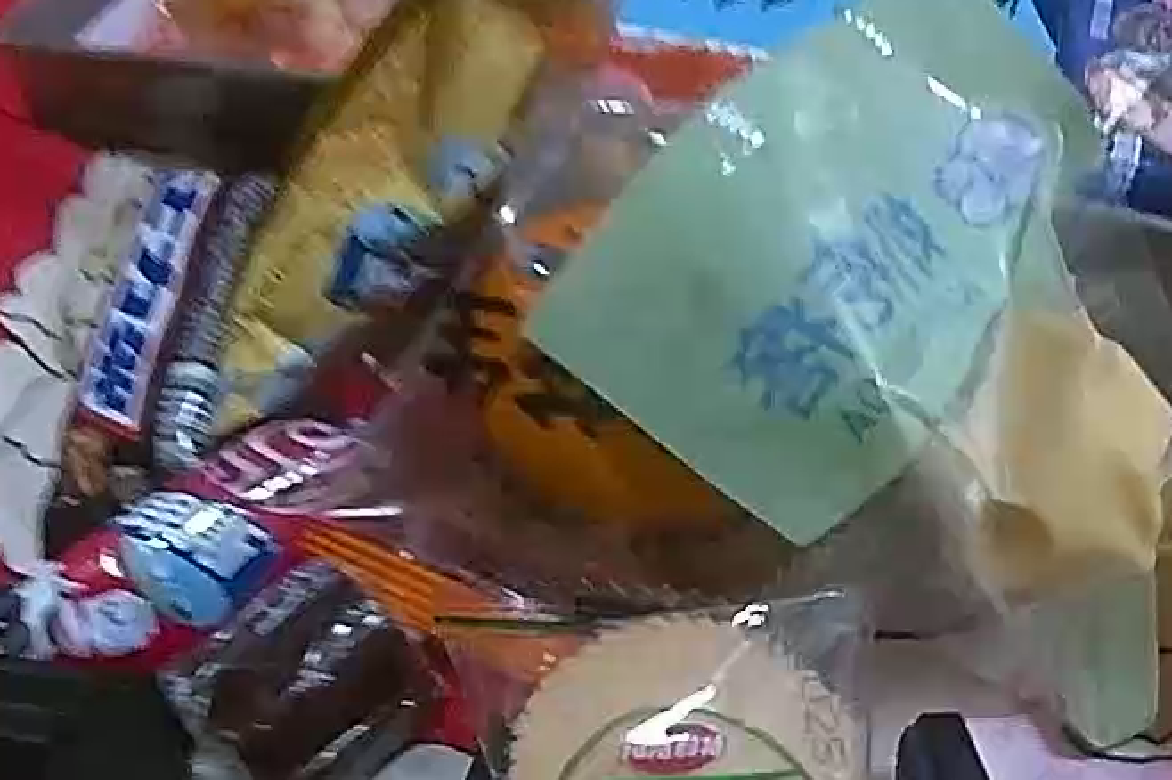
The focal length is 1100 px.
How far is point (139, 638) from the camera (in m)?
0.125
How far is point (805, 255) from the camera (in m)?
0.115
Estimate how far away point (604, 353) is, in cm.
12.0
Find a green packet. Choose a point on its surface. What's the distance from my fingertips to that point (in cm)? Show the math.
Where the fingertips would meet: pixel (741, 763), depth: about 12.9 cm
Green packet: pixel (789, 298), depth: about 11.5 cm
Ahead = object depth - fingertip depth = 11.5 - 12.9 = -1.4 cm
Right of the fingertips: about 0.5 cm
Down from the fingertips: about -5.4 cm
Total distance = sqrt(ahead^2 + right^2 + down^2) = sqrt((-1.4)^2 + 0.5^2 + (-5.4)^2) = 5.6 cm
